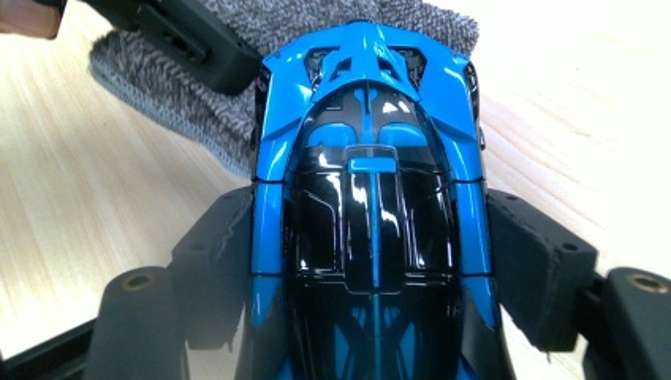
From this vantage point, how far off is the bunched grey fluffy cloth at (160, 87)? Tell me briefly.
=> About 5.4 in.
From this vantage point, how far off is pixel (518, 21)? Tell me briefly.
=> Depth: 10.5 in.
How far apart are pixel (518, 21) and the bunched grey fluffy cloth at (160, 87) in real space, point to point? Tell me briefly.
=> That's roughly 10.4 in.
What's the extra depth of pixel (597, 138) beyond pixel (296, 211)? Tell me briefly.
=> 5.0 in behind.
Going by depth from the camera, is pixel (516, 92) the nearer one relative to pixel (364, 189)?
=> no
